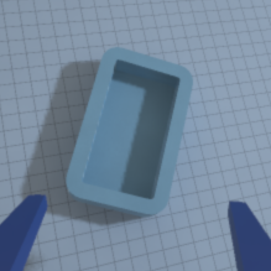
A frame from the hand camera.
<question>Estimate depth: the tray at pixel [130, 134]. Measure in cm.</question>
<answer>About 22.7 cm</answer>
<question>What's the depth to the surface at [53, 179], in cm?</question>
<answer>About 21.6 cm</answer>
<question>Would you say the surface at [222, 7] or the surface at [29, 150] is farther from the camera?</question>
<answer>The surface at [222, 7]</answer>
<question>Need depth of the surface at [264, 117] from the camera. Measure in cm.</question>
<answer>About 24.5 cm</answer>
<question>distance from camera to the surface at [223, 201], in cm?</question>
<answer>About 22.5 cm</answer>
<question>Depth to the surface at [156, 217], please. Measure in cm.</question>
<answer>About 21.7 cm</answer>
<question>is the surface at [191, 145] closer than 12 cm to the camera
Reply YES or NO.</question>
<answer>NO</answer>
